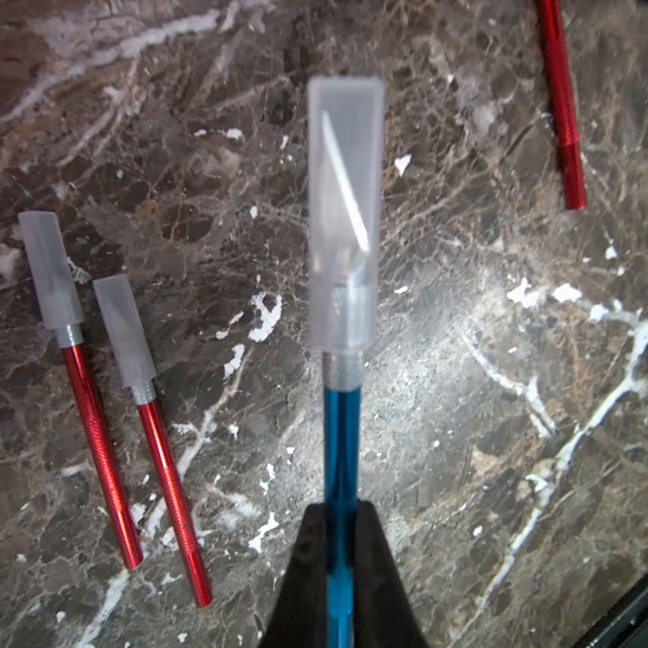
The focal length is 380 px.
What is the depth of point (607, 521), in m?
0.207
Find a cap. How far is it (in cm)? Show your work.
Location: (117, 303)
Endpoints: (108, 277), (141, 385)
Apparent span = √((141 - 108)² + (385 - 277)²) = 113 px
Real span ≈ 4.1 cm
Depth = focal length × real span / apparent span = 380 × 4.1 / 113 = 13.8 cm
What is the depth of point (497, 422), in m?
0.187
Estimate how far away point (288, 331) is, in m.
0.165
